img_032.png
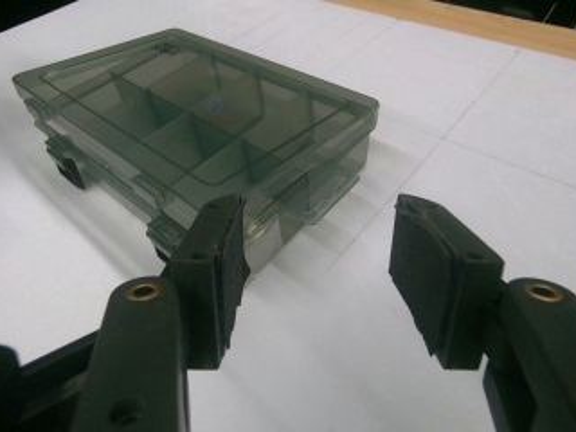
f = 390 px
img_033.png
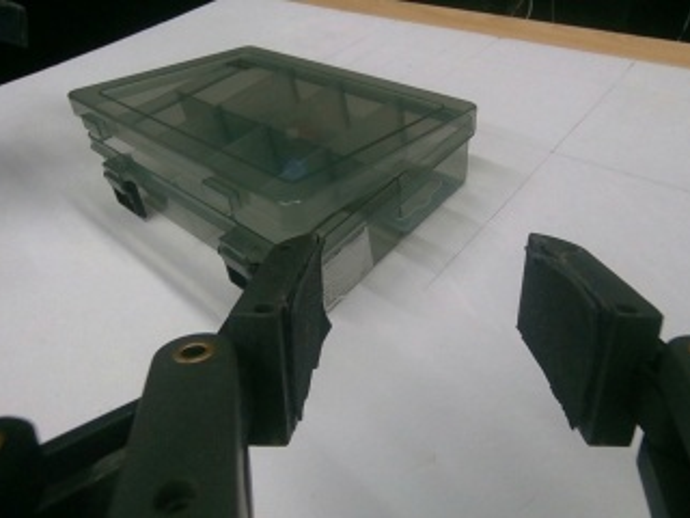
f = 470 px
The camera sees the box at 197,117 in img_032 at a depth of 245 millimeters.
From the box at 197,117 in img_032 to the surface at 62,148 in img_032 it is 89 millimeters.
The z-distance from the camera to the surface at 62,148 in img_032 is 248 millimeters.
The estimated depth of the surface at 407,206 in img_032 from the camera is 96 millimeters.
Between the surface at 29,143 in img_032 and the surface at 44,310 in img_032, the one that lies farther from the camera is the surface at 29,143 in img_032.
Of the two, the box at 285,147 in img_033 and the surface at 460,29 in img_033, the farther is the surface at 460,29 in img_033.
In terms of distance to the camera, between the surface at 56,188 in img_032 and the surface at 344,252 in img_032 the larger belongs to the surface at 56,188 in img_032.
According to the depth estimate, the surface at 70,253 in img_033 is 282 millimeters from the camera.
